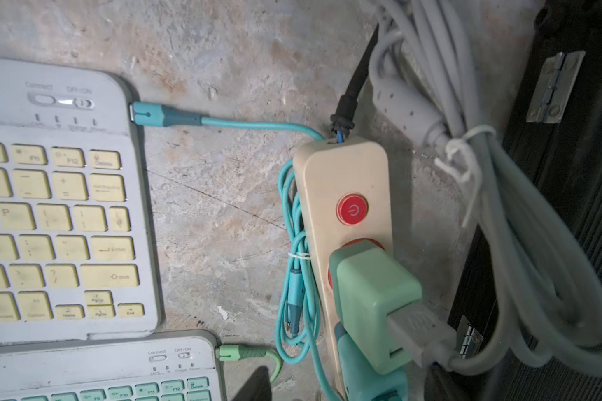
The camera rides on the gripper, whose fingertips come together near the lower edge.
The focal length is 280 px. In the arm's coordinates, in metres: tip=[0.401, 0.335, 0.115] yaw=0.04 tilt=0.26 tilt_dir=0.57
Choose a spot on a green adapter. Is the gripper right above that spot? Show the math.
Green adapter: at (374, 286)
Spot straight below the gripper: (317, 278)
Error right in the image: about 0.023 m
Error up in the image: about 0.012 m, ignoring height (the point only appears below the landing spot because of the viewpoint)
Image right, in the arm's axes = (cos(yaw), sin(yaw)) = (cos(0.04), sin(0.04)) = (0.999, 0.040)
Image up, in the arm's axes = (-sin(yaw), cos(yaw)) = (-0.040, 0.999)
Move = error right * image right + error up * image up = 0.023 * (0.999, 0.040) + 0.012 * (-0.040, 0.999) = (0.022, 0.013) m
New position = tip + move = (0.401, 0.335) + (0.022, 0.013) = (0.423, 0.348) m
Distance to move = sqrt(0.022^2 + 0.013^2) = 0.026 m
Lined up (within 0.02 m)? 0.026 >= 0.02, so no
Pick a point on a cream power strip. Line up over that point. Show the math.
Cream power strip: at (341, 174)
Spot straight below the gripper: (317, 278)
Error right in the image: about 0.014 m
Error up in the image: about 0.054 m
Image right, in the arm's axes = (cos(yaw), sin(yaw)) = (cos(0.04), sin(0.04)) = (0.999, 0.040)
Image up, in the arm's axes = (-sin(yaw), cos(yaw)) = (-0.040, 0.999)
Move = error right * image right + error up * image up = 0.014 * (0.999, 0.040) + 0.054 * (-0.040, 0.999) = (0.012, 0.055) m
New position = tip + move = (0.401, 0.335) + (0.012, 0.055) = (0.413, 0.390) m
Distance to move = sqrt(0.012^2 + 0.055^2) = 0.056 m
Lined up to begin with (within 0.02 m)? 0.056 >= 0.02, so no
